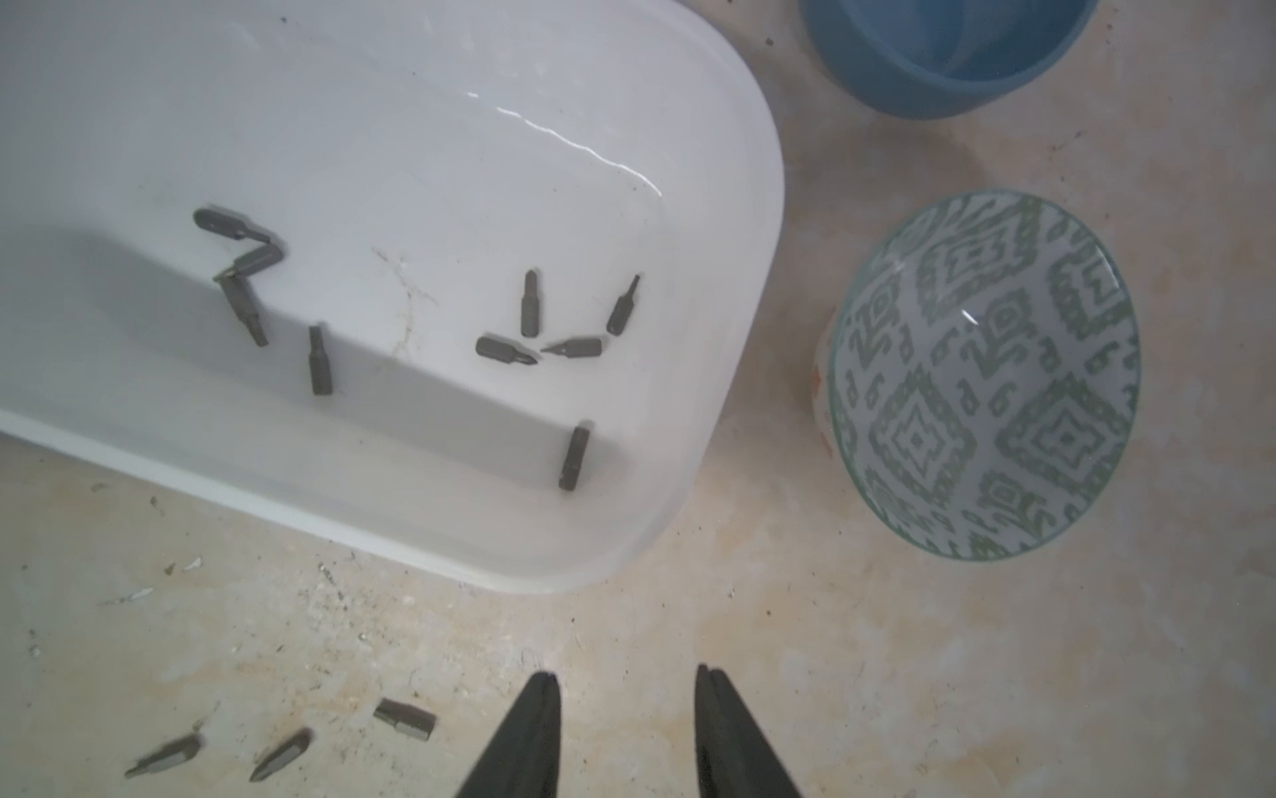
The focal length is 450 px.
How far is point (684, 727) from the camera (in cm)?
20.5
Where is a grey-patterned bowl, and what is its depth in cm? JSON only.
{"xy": [981, 375], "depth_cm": 19.6}
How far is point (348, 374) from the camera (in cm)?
17.8
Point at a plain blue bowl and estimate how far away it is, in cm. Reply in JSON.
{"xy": [924, 40], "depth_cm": 19.8}
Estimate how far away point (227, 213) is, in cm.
17.0
